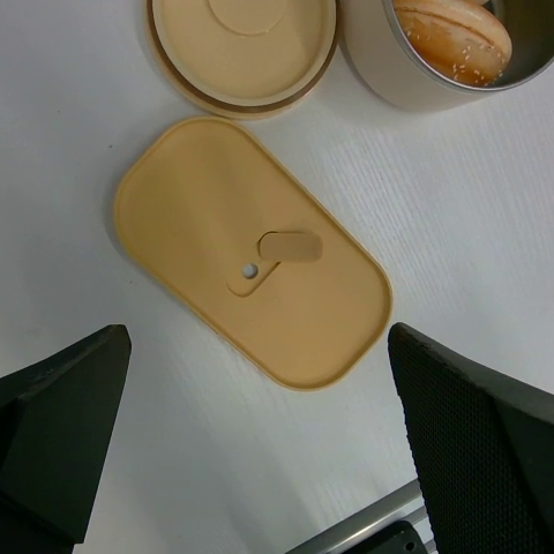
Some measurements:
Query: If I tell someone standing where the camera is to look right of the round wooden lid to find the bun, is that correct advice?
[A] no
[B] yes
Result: [B] yes
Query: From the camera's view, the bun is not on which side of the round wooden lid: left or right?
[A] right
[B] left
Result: [B] left
